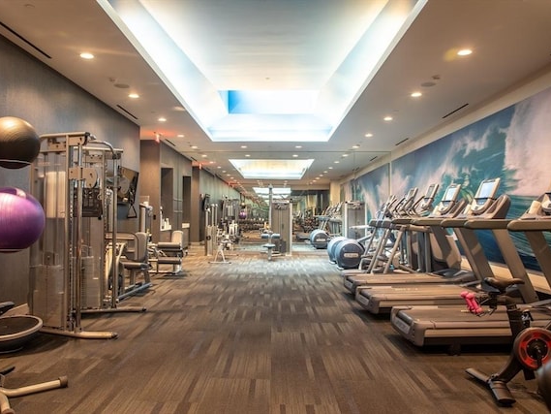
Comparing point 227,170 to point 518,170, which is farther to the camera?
point 227,170

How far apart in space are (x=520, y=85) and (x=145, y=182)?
27.7 feet

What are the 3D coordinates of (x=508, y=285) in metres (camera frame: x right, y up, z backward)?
(1.55, -0.52, -2.61)

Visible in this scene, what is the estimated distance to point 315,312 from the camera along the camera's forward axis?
4773 mm

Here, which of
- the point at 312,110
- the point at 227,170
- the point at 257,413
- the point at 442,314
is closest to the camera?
the point at 257,413

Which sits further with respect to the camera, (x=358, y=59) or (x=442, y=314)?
(x=358, y=59)

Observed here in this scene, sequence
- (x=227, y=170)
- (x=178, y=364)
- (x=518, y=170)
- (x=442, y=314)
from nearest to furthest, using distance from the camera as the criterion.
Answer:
1. (x=178, y=364)
2. (x=442, y=314)
3. (x=518, y=170)
4. (x=227, y=170)

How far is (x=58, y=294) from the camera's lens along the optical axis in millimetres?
3792

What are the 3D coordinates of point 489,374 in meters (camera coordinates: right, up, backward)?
(1.61, -1.26, -2.95)

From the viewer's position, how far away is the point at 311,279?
726 cm

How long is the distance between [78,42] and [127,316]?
10.8 ft

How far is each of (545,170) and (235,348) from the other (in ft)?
15.5

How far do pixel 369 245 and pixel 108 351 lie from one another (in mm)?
5614

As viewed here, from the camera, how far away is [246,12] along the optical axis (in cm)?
500

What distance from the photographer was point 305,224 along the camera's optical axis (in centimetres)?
1749

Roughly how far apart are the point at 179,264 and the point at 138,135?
321 centimetres

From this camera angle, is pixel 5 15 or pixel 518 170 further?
pixel 518 170

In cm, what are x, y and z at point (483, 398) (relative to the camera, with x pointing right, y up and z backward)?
(137, -125, -257)

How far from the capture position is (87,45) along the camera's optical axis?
459cm

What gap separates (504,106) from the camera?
20.5 feet

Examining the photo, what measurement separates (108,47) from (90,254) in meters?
2.54

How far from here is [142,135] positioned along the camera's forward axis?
9.73m

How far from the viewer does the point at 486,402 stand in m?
2.51
